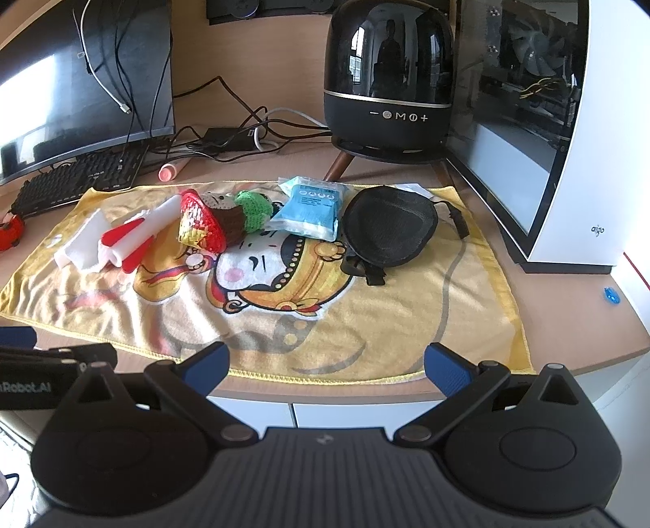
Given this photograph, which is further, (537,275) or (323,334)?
(537,275)

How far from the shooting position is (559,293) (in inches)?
11.08

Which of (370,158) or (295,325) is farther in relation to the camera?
(370,158)

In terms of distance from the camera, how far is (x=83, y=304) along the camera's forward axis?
0.26 metres

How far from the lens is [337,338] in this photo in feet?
0.80

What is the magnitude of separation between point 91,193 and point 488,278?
0.66m

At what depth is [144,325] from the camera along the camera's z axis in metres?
0.25

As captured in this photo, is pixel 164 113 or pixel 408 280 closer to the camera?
pixel 408 280

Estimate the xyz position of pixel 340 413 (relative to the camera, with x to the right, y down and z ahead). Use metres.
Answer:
(0.012, 0.103, 0.205)

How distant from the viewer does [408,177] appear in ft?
1.58

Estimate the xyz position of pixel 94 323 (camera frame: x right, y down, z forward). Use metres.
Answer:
(-0.238, 0.052, 0.243)

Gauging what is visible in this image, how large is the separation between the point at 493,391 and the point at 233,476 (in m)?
0.07

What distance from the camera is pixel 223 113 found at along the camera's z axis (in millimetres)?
575

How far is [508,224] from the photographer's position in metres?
0.34

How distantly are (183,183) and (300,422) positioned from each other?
44.4 centimetres

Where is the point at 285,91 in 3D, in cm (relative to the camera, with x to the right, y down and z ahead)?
(-8.2, -37.9, 54.7)

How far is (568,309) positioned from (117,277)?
1.718 ft

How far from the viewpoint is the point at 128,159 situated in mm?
482

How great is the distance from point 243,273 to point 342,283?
0.10m

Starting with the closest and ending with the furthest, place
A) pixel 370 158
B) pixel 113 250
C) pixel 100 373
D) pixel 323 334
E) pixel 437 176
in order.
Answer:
pixel 100 373 → pixel 323 334 → pixel 113 250 → pixel 370 158 → pixel 437 176

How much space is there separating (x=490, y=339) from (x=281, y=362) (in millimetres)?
182

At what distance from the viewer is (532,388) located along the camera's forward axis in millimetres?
66

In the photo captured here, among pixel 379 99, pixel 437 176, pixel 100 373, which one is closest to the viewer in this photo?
pixel 100 373
